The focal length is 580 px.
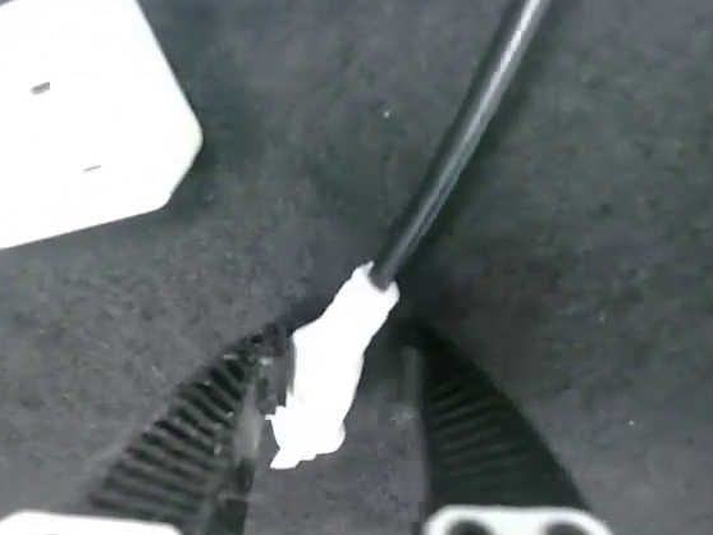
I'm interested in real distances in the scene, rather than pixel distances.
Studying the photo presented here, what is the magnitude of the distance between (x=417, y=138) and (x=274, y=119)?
2.3cm

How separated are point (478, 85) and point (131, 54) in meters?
0.05

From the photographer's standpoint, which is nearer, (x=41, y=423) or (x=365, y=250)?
(x=365, y=250)

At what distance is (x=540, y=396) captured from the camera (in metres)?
0.13

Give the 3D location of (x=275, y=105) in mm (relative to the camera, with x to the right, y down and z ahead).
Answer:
(-13, -25, 90)

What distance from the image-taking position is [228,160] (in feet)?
0.32

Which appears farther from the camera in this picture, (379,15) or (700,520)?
(700,520)

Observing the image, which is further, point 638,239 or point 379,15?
point 638,239

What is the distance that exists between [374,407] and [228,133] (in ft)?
0.23

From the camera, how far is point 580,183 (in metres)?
0.10

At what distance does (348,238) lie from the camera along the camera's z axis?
10.5cm

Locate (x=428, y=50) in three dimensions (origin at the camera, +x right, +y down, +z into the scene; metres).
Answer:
(0.010, -0.031, 0.084)

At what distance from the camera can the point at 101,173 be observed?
84mm

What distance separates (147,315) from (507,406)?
7.4 cm

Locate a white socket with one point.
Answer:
(56,149)

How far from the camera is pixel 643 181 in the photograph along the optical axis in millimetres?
95

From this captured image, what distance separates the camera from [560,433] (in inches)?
5.31

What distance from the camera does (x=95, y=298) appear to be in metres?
0.12
